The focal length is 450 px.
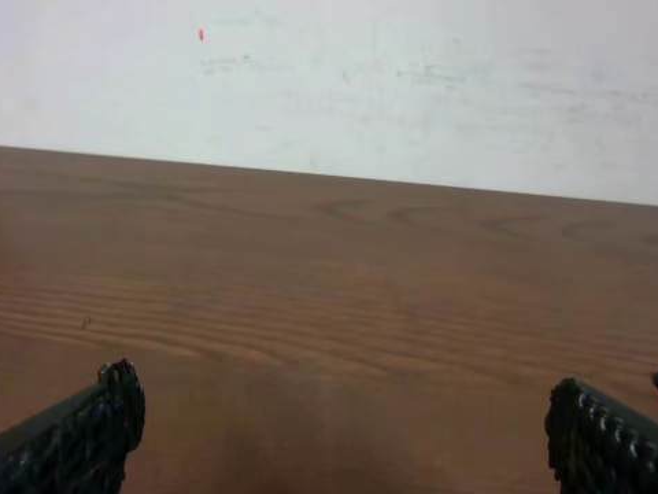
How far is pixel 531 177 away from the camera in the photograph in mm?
590

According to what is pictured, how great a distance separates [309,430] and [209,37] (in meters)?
0.465

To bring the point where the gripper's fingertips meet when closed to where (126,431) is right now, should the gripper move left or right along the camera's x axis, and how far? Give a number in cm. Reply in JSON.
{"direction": "left", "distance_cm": 4.7}

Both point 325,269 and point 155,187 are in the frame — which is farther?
point 155,187

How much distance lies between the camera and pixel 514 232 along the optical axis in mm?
506

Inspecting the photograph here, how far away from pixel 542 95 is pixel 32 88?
650 millimetres

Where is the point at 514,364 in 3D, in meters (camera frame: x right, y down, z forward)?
(0.142, 0.089, 0.333)

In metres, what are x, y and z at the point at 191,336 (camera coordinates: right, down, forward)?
(-0.104, 0.068, 0.342)

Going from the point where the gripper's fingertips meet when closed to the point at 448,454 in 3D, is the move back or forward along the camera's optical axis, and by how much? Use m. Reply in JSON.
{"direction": "forward", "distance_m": 0.173}

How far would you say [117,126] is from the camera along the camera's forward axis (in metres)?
0.606

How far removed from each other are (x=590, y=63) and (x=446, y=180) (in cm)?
21.5

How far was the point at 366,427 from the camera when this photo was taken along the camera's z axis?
11.09 inches

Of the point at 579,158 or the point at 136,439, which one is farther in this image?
the point at 579,158

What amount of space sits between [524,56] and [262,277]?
1.302 feet

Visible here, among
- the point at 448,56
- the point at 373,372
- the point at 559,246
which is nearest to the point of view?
the point at 373,372

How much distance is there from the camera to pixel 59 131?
61.7 cm

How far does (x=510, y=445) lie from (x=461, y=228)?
10.97 inches

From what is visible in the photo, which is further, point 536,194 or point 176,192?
point 536,194

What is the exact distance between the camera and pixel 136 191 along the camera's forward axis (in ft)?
1.785

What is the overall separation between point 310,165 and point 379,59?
0.530 feet

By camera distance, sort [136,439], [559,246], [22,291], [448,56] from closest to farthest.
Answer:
[136,439], [22,291], [559,246], [448,56]

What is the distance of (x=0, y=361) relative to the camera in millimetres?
313

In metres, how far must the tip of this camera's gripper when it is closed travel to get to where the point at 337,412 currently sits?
0.209

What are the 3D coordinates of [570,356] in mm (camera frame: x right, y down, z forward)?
(191, 86, 342)

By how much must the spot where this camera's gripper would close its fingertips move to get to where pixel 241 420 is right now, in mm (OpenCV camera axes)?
(-57, 76, 188)

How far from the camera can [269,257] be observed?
0.440 meters

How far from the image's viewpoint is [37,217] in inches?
18.95
